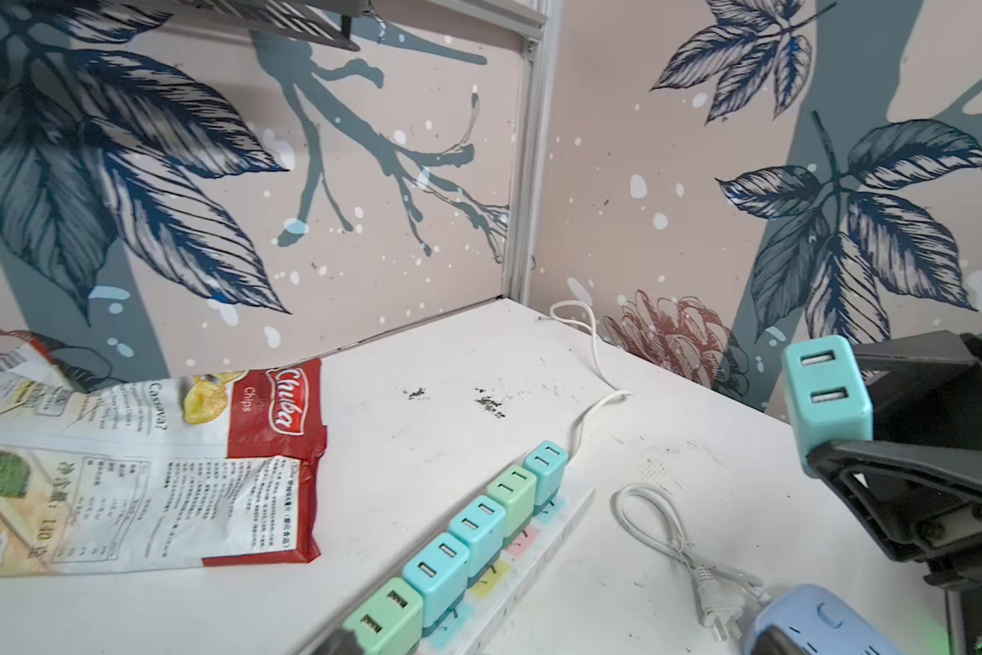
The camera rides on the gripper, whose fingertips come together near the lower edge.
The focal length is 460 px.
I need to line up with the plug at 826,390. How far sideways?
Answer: Estimate: 10.9 cm right.
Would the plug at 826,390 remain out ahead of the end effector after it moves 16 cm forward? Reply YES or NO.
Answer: NO.
